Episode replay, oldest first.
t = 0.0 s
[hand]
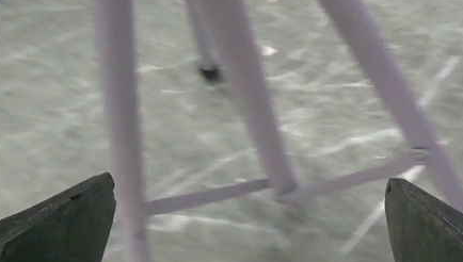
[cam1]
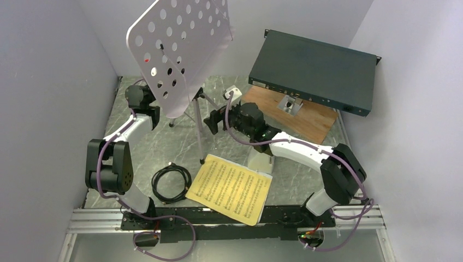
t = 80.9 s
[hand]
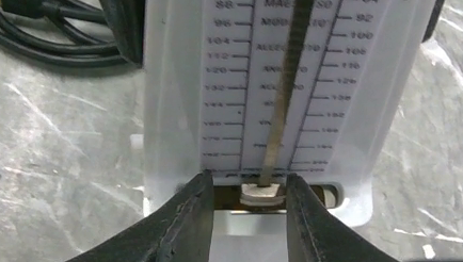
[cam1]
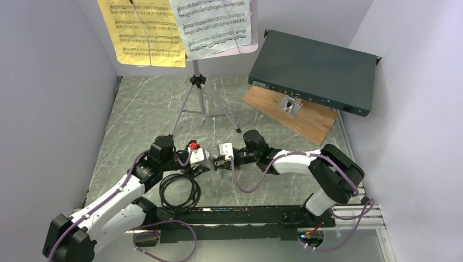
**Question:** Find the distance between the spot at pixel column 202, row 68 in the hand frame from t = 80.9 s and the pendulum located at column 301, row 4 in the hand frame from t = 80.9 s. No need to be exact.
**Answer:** 3 centimetres

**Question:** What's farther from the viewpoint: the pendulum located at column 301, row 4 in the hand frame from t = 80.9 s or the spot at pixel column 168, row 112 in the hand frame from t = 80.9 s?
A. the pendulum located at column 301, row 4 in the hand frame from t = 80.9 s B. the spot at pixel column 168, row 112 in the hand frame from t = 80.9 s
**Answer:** B.

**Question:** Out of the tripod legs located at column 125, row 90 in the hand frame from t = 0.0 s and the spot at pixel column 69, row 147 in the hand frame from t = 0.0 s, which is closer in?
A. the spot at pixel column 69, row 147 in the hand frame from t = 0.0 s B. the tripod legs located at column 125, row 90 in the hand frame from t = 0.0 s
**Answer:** B.

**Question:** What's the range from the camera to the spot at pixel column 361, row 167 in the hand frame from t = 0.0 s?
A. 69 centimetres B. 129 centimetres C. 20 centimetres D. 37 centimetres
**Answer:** D.

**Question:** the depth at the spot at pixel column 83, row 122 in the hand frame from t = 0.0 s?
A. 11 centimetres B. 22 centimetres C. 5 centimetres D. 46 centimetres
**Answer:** D.

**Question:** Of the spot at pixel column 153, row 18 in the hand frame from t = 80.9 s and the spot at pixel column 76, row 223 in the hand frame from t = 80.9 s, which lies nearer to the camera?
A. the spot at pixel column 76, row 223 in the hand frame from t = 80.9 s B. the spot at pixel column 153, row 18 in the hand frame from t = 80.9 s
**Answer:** B.

